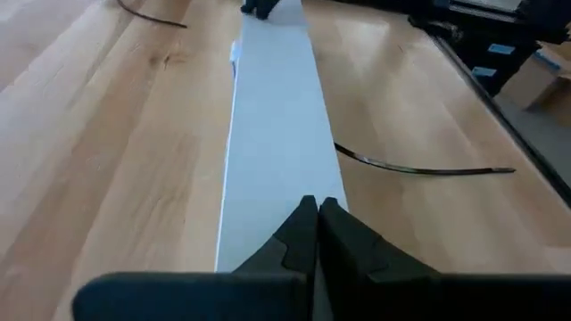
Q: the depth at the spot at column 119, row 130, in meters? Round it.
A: Around 0.22 m
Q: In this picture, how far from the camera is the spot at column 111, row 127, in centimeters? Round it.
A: Around 22 cm
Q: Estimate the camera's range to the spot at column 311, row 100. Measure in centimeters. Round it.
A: Around 15 cm
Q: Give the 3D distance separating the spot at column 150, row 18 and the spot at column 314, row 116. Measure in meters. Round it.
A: Around 0.28 m
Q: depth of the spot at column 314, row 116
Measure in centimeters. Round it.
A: Around 14 cm
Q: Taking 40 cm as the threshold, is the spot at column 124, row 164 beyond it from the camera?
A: No
